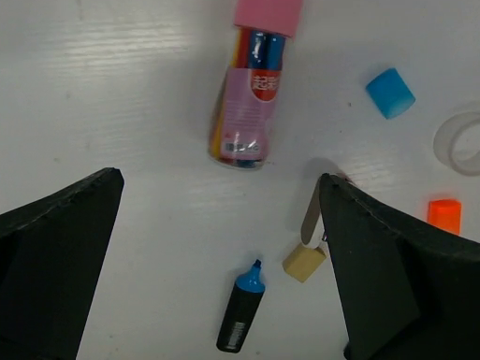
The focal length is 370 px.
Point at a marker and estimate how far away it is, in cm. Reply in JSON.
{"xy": [248, 289], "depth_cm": 31.3}
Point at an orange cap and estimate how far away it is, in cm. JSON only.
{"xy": [443, 212], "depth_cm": 31.5}
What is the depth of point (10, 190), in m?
0.29
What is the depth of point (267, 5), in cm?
23.2
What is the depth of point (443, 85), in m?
0.29
